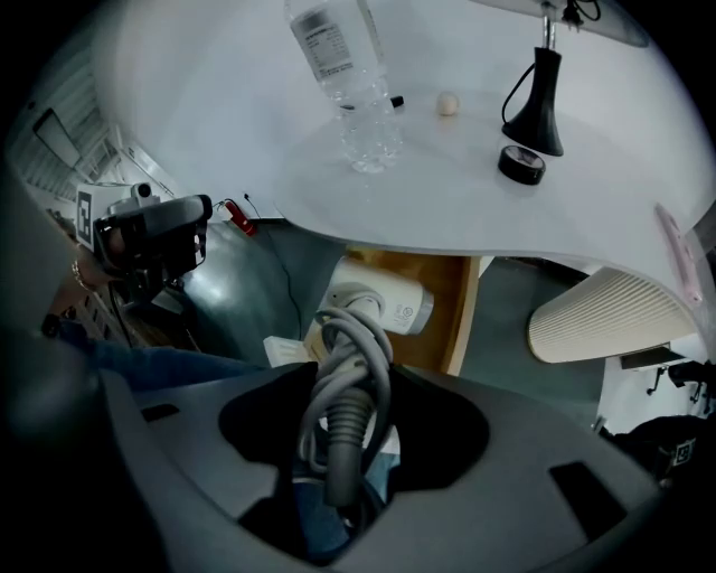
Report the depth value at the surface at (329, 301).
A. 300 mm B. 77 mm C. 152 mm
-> C
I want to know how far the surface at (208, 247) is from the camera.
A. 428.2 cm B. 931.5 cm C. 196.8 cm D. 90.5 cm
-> C
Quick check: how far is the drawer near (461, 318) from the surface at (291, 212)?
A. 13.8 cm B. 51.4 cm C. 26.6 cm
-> C
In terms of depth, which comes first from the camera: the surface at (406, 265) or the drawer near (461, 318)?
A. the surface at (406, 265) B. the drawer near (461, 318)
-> B
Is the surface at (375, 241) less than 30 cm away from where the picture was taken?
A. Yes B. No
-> A
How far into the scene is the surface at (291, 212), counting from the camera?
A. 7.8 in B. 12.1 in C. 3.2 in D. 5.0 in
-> A
